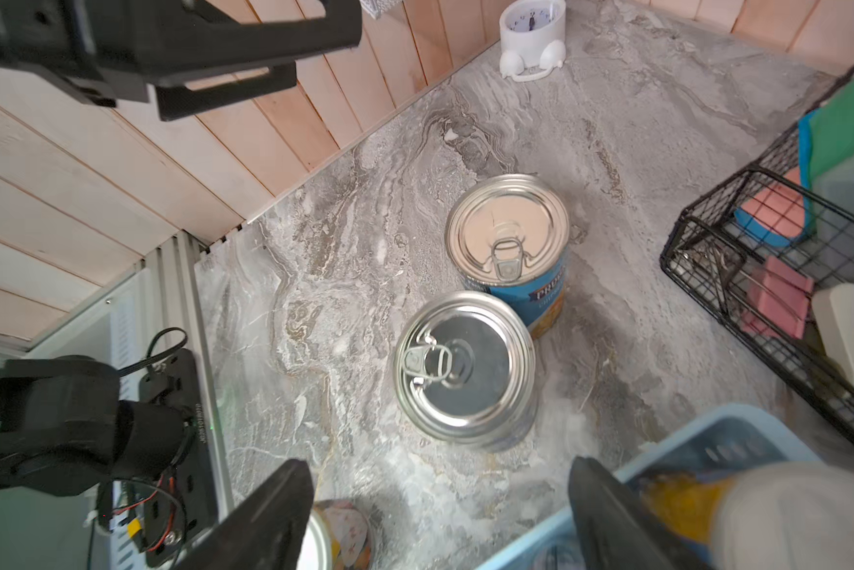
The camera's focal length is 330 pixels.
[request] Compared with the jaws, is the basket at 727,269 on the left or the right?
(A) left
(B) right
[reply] B
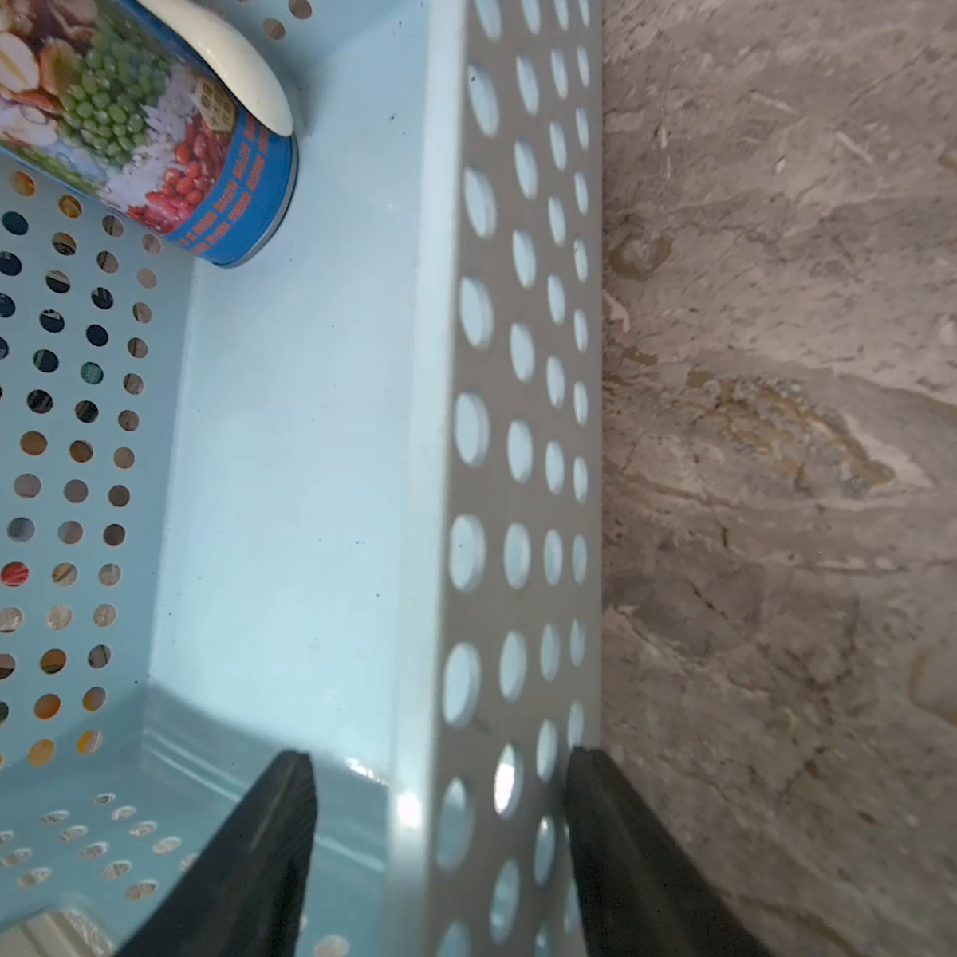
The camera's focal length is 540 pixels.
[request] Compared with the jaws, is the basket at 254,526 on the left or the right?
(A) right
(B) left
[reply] B
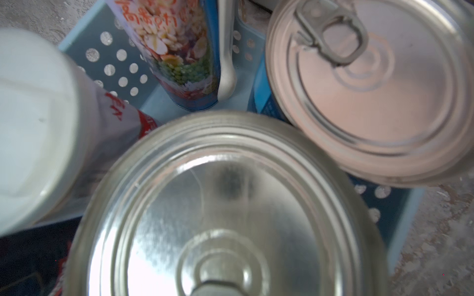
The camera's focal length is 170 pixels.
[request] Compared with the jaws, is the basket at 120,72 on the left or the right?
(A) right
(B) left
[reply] B
